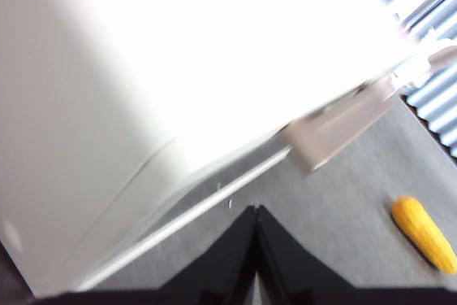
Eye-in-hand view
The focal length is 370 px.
Using clock directions with 12 straight ahead, is the yellow corn cob nearer 3 o'clock or 9 o'clock for someone in front of the camera facing it?
9 o'clock
Swinging the camera to the right, is the yellow corn cob lost from view earlier or later than the middle of the current shot?
Later
